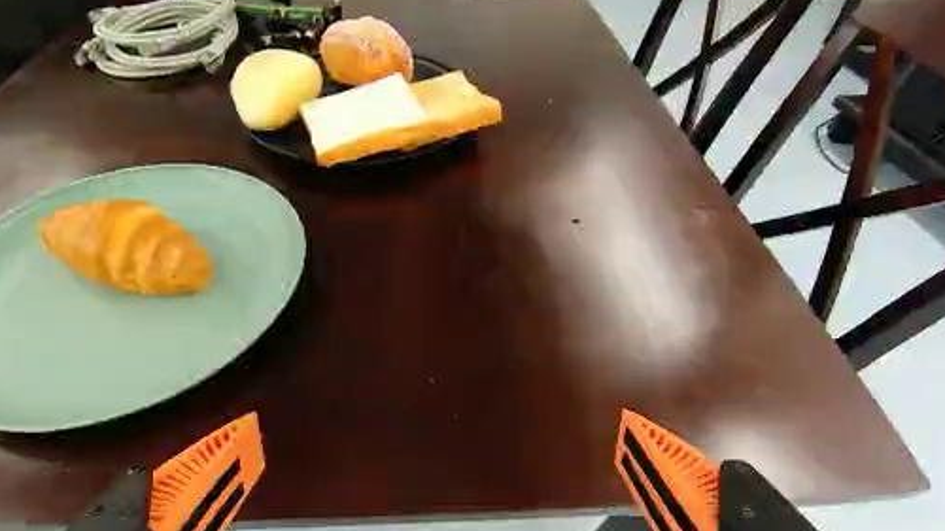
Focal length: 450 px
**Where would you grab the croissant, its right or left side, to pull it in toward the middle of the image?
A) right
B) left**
A

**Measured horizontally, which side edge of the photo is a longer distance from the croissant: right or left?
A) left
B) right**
B

